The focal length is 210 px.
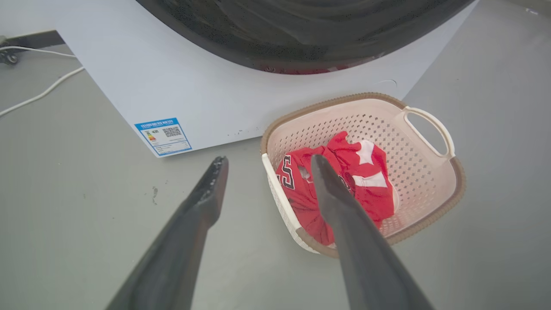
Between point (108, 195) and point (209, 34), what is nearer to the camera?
point (209, 34)

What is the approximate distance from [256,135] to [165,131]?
7.46 inches

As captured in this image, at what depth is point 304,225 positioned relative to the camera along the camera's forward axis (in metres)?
0.365

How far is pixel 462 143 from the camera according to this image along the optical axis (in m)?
0.553

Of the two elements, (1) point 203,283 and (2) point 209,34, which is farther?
(1) point 203,283

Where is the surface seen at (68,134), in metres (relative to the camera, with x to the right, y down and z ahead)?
(-0.534, -0.034, 0.527)

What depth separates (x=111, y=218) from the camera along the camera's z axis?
42.5cm

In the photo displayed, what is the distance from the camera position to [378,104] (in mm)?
432

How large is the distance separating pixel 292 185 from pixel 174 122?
0.244m

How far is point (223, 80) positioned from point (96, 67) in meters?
0.163

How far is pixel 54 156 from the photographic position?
0.493m

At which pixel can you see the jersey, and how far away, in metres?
[370, 190], 0.397 metres

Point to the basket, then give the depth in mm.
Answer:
(431, 180), 373 mm

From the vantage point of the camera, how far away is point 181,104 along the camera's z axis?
35.3 centimetres

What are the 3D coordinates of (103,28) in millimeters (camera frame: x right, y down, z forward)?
(-192, -134, 228)

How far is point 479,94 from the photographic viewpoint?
65.7 cm

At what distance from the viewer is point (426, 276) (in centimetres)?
38.7

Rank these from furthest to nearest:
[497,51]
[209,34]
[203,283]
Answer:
[497,51] > [203,283] > [209,34]

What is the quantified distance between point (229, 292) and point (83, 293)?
262 millimetres
